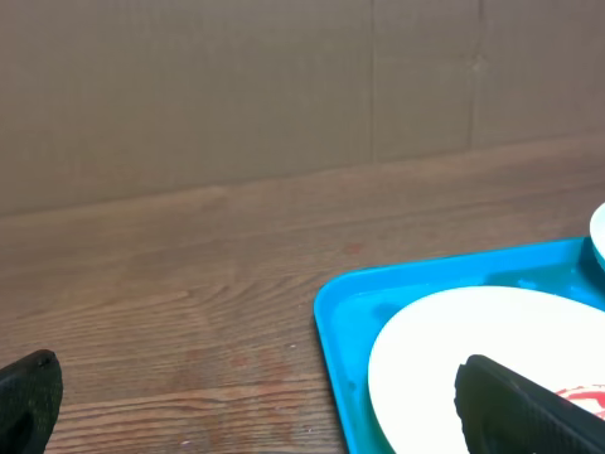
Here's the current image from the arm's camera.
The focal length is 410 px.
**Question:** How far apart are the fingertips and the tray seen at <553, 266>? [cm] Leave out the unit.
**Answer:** 36.6

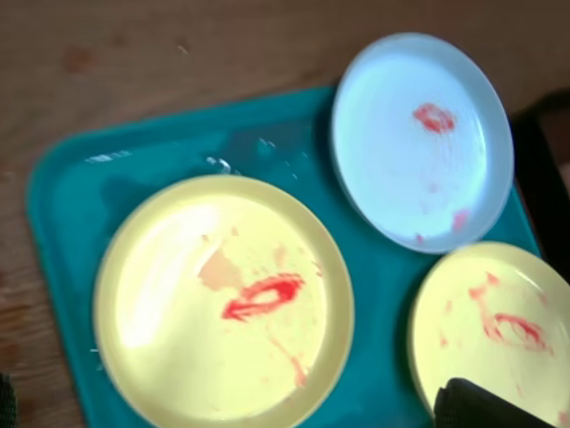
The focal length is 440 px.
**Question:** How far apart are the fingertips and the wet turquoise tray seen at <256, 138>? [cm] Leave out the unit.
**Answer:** 28.3

